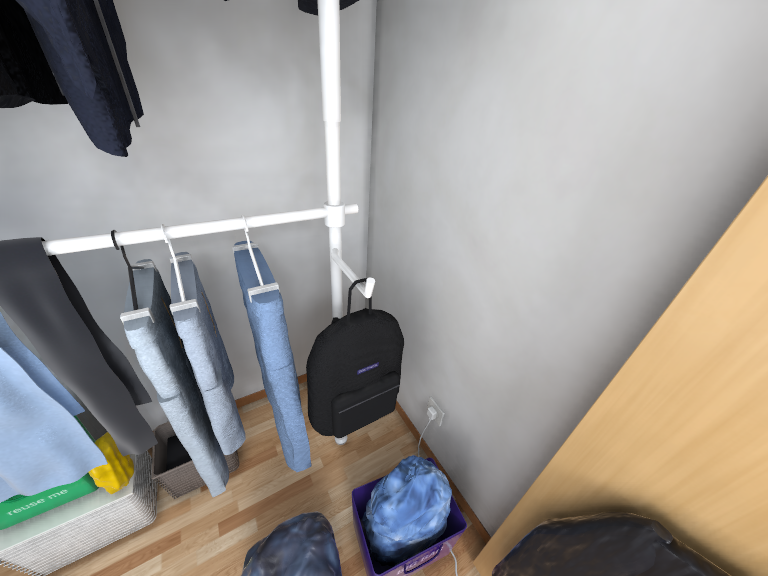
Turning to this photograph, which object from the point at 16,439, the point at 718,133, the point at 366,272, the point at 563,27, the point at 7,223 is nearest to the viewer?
the point at 718,133

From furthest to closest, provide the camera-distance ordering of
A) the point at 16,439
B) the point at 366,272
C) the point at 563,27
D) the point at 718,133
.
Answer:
the point at 366,272
the point at 16,439
the point at 563,27
the point at 718,133

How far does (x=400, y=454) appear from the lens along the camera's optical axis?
1.290 m

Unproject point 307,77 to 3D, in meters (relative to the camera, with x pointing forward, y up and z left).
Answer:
(0.883, 0.627, 0.228)

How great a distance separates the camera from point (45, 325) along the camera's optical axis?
1.765 ft

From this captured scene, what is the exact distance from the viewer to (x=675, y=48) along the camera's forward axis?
0.386 metres

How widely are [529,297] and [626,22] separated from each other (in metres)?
0.467

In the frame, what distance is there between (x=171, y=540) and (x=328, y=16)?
5.083 ft

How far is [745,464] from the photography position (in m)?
0.348

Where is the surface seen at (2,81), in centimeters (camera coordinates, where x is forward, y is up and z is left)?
(28.2, 19.7, 36.3)

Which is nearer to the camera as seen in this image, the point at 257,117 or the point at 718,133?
the point at 718,133

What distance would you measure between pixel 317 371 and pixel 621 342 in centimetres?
60.9

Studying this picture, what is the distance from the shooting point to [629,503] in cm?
47.8

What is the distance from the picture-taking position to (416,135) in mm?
862

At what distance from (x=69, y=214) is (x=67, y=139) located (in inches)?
7.41

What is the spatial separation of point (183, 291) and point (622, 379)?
0.776 m

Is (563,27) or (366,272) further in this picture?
(366,272)

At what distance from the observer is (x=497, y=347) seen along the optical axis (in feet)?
2.576

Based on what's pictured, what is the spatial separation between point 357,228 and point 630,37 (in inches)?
37.44

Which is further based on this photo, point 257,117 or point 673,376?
point 257,117

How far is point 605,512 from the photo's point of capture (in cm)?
49.0

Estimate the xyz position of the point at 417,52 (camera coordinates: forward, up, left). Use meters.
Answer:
(0.781, 0.621, -0.088)

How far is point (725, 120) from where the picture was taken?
365 millimetres
